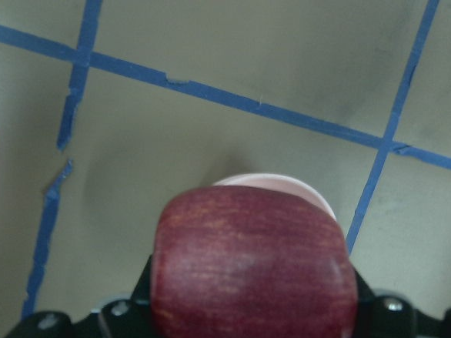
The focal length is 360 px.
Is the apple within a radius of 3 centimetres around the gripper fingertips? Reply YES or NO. NO
